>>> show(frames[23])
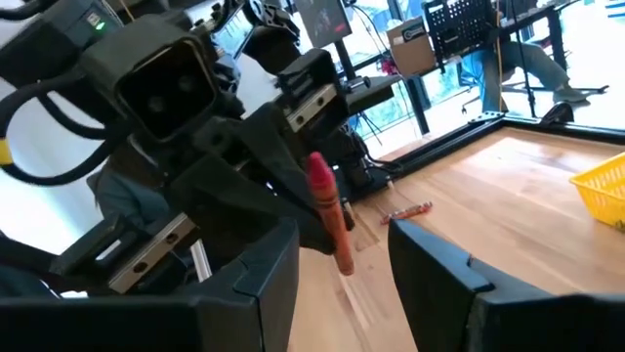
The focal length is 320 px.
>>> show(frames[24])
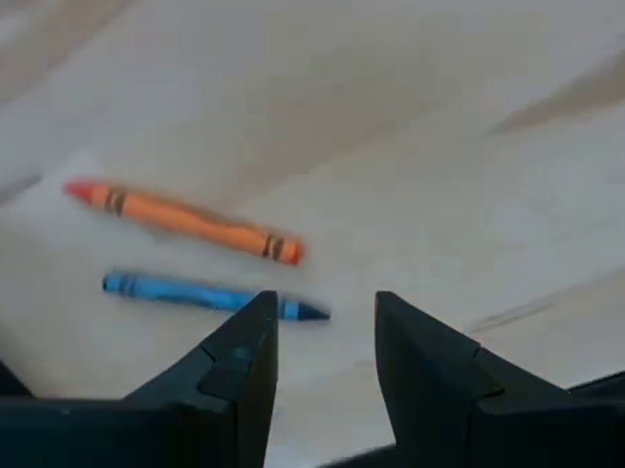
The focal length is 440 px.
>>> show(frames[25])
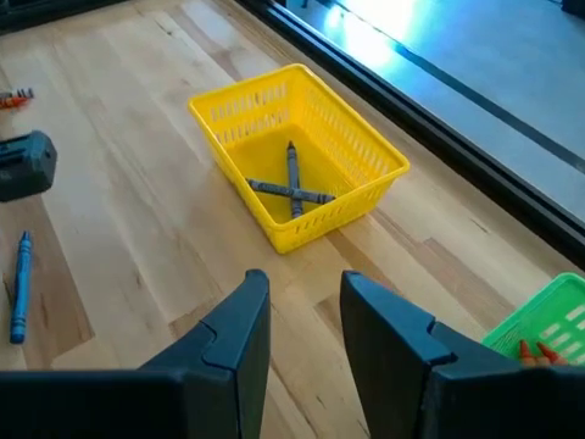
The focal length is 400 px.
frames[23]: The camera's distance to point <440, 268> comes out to 70 millimetres.
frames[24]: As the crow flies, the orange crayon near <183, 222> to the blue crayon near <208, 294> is 33 millimetres.
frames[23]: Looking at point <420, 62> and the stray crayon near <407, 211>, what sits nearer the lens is the stray crayon near <407, 211>.
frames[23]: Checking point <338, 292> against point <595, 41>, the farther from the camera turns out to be point <595, 41>.
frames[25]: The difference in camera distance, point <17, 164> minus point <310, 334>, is -49 millimetres.
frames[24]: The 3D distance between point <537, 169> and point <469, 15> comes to 58 millimetres.
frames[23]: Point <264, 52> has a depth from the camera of 492 millimetres.
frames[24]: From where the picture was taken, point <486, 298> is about 180 millimetres away.
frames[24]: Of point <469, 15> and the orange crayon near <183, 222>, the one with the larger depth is the orange crayon near <183, 222>.
